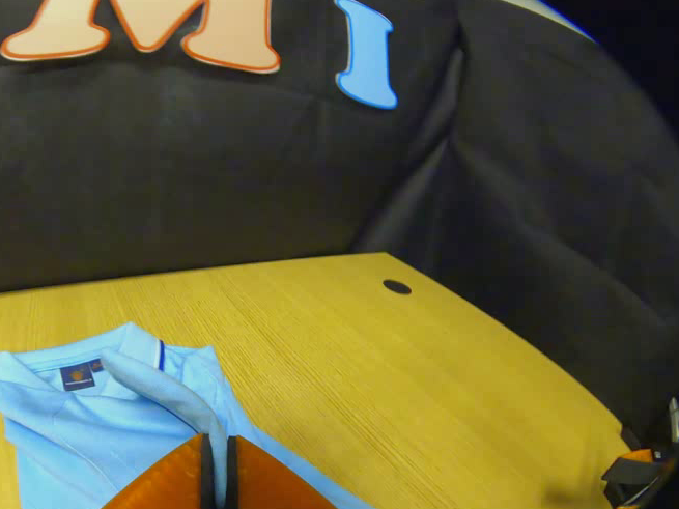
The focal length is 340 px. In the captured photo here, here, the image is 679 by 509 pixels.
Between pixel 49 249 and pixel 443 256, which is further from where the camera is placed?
pixel 443 256

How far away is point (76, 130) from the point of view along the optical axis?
0.237 metres

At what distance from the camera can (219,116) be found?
1.142ft

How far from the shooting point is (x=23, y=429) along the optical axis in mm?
112

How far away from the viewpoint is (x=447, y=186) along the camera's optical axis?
2.426 ft

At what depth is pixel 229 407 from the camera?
0.687 feet

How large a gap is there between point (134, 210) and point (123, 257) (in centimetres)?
7.0

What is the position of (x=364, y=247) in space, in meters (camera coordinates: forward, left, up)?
(0.663, -0.050, 0.017)

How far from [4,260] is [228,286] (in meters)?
0.282

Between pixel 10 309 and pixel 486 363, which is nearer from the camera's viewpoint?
pixel 10 309

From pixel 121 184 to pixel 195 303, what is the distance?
0.584ft

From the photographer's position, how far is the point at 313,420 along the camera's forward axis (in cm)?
22.5

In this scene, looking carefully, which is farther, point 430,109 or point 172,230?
point 430,109

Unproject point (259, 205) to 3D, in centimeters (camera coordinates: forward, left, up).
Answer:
(44.9, 10.7, 7.8)

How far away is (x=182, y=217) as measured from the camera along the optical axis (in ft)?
1.227

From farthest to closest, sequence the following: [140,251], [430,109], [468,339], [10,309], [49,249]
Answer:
[430,109], [468,339], [140,251], [49,249], [10,309]

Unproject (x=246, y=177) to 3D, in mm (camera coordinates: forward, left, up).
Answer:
(412, 114, 116)

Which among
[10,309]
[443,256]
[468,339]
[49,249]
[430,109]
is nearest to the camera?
[10,309]

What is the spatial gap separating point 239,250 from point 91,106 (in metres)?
0.300

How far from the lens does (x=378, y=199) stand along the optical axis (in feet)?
2.037

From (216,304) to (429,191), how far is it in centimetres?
55.6

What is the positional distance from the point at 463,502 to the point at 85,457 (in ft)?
0.918

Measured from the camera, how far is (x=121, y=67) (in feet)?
0.792
